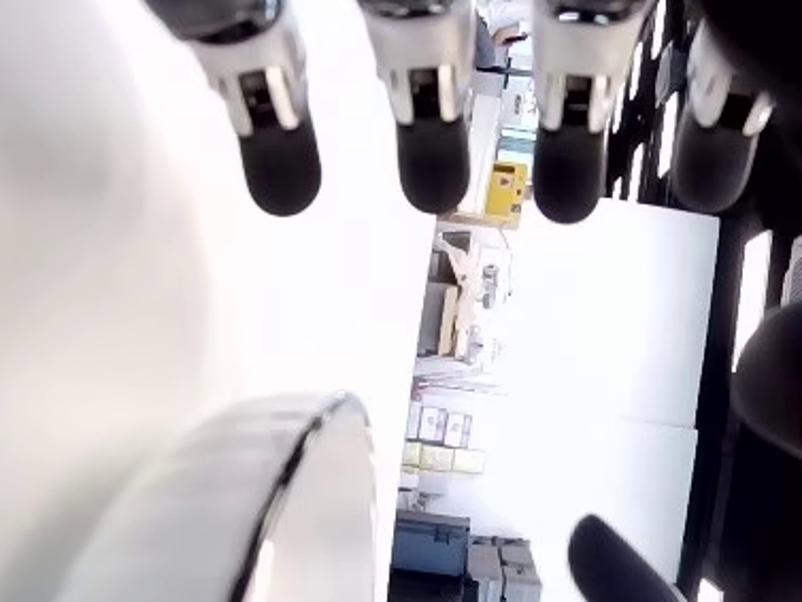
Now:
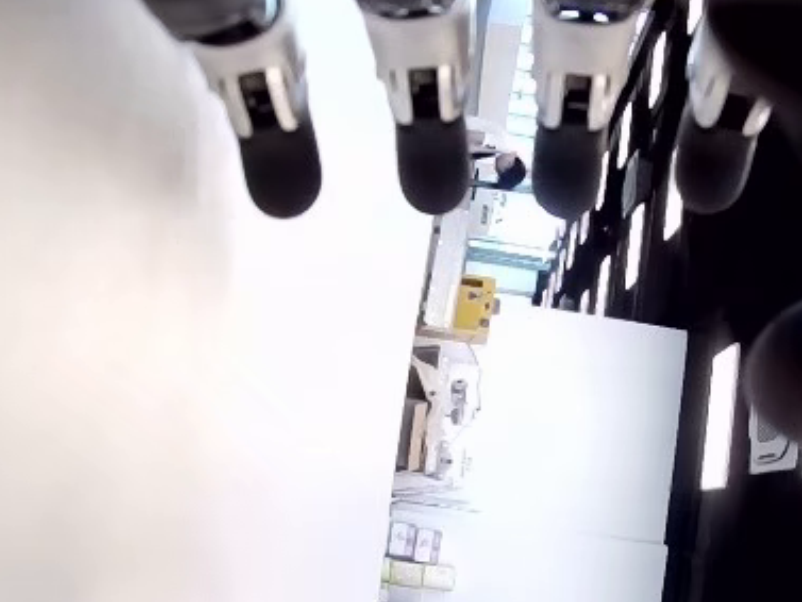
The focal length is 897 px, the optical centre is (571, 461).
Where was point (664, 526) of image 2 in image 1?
[694, 411]
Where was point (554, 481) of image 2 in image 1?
[584, 365]
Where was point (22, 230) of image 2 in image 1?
out of view
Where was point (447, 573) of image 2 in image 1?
[478, 457]
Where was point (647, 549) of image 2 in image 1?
[677, 433]
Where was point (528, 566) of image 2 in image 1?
[559, 450]
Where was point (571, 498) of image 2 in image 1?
[601, 382]
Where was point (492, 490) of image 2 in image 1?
[523, 373]
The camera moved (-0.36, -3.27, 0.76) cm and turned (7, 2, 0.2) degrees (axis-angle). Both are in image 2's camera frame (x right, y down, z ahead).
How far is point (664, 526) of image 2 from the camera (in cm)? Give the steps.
Match in image 1: (694, 411)
Lens distortion: small
With the camera's turn undone = (694, 411) rotated by (-7, -2, -0.2) degrees = (662, 520)
Shift in y = 520 - 526 = -6 px, too small to triangulate
Depth by eye ≈ 420.9 cm
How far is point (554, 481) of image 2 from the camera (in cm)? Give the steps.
Match in image 1: (584, 365)
Lens distortion: small
With the camera's turn undone = (584, 365) rotated by (-7, -2, -0.2) degrees = (553, 475)
Shift in y = 475 - 481 = -6 px, too small to triangulate
Depth by eye ≈ 410.3 cm
